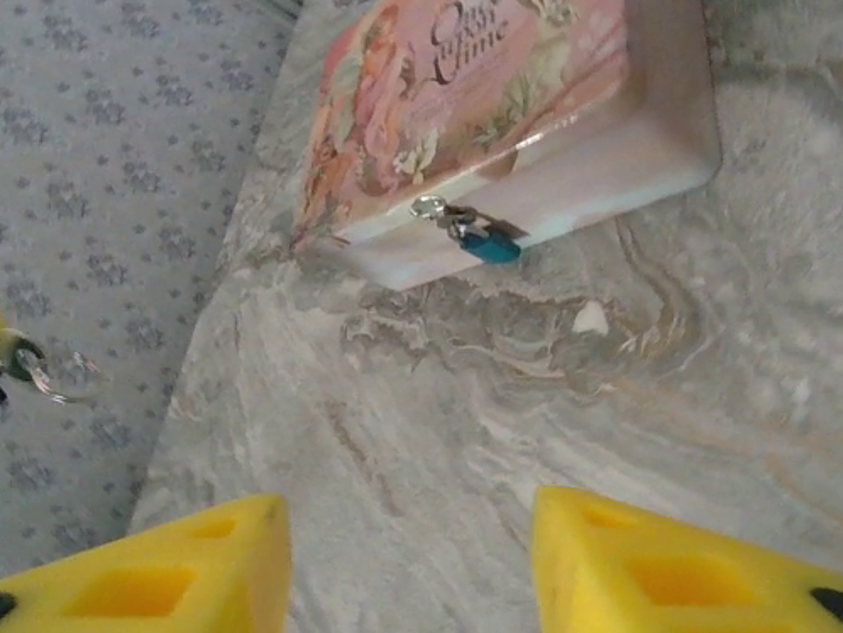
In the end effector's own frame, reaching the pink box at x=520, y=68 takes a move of 54 millimetres right, 26 millimetres up and 249 millimetres forward.
